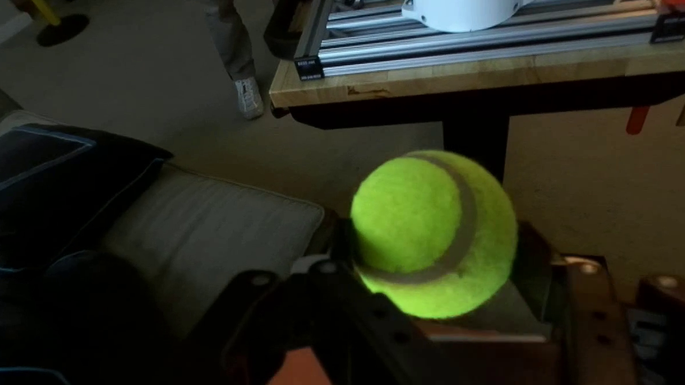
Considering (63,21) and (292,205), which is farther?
(63,21)

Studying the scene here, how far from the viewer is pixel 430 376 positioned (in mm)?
73

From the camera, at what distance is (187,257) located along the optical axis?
2.744ft

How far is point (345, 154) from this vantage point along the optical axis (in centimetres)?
156.4

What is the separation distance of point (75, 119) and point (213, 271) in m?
1.820

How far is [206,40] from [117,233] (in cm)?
176.6

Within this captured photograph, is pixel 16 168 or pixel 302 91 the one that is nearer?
pixel 302 91

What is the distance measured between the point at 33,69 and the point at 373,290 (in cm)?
326.2

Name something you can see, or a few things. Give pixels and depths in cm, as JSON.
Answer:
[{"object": "ball", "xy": [435, 235], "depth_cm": 14.0}]

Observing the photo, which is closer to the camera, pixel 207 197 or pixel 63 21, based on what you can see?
pixel 207 197

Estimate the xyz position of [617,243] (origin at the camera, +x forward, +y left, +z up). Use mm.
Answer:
(1091, -719, -133)

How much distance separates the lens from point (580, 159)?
129.1 centimetres

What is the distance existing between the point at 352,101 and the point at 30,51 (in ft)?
10.339

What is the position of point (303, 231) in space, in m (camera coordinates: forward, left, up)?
(0.804, 0.073, -0.075)

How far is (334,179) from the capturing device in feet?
4.913

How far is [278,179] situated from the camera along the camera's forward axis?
1.558m

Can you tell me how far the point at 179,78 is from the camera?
2189 millimetres

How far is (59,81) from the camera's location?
2.483m
